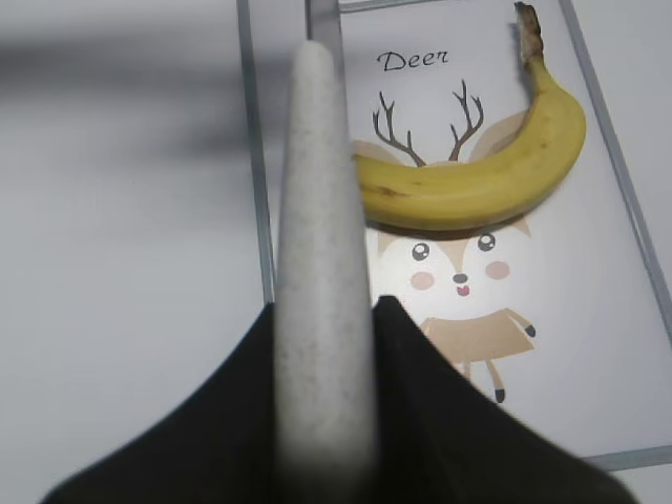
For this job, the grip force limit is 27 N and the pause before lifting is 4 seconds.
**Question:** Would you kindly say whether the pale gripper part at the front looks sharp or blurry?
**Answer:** The pale gripper part at the front looks blurry and out of focus.

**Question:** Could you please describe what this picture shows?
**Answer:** A yellow banana lies across a cartoon deer picture labelled "Deer" on a white surface, with a pale, blurry gripper part in the foreground.

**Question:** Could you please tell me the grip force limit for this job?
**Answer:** The grip force limit for this job is 27 N.

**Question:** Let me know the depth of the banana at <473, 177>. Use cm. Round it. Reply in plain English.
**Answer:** Close to 28 cm.

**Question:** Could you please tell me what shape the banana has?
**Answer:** The banana is long and curved, with a narrow stem at one end.

